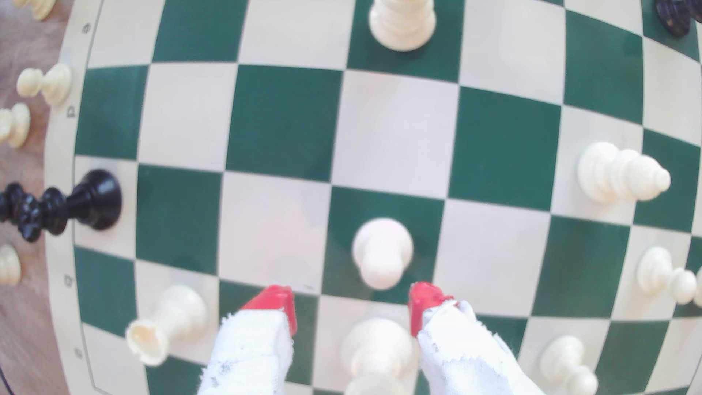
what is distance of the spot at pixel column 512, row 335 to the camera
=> 15.0cm.
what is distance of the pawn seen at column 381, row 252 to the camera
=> 12.5cm.
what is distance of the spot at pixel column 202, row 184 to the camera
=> 14.6cm.
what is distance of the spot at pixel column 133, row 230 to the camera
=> 15.0cm.
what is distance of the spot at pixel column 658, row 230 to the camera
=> 14.2cm.
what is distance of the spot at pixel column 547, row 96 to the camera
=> 13.8cm.
